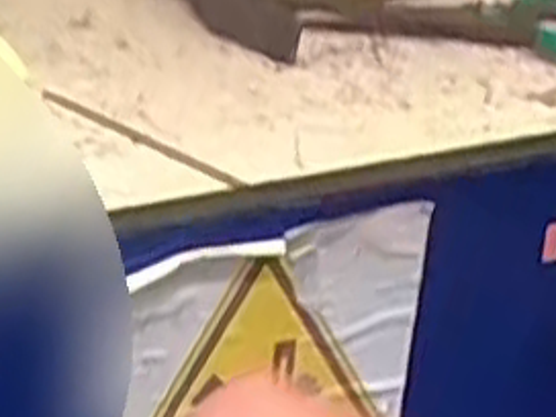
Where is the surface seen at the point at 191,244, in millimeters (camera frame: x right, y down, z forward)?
(-28, 12, 411)

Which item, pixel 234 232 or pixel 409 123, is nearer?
pixel 234 232

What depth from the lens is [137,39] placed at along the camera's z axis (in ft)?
1.777

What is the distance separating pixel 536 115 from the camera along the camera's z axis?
493mm

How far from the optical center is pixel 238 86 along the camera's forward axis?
50.4 centimetres

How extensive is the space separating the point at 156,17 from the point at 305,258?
0.173 metres

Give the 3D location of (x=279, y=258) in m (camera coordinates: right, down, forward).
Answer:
(0.000, 0.017, 0.427)

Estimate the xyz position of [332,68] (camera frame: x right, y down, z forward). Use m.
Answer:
(0.022, -0.058, 0.519)

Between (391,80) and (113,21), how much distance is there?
130 millimetres

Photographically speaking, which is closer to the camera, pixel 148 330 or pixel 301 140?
pixel 148 330

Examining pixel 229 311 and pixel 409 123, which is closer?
pixel 229 311

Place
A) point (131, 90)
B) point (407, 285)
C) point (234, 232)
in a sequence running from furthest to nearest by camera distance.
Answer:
point (131, 90) > point (407, 285) > point (234, 232)

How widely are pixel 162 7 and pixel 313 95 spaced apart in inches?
3.91

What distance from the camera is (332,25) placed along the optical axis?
0.529 metres

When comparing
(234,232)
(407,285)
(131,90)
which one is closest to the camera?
(234,232)

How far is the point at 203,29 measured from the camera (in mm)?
545

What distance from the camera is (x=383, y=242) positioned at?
43.8cm

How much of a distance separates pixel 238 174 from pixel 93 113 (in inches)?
2.63

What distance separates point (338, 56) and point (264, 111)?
0.171 ft

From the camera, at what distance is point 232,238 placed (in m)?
0.415

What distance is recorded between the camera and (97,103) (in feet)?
1.633

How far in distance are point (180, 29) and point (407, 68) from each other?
10.3 cm

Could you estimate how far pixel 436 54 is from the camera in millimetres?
522
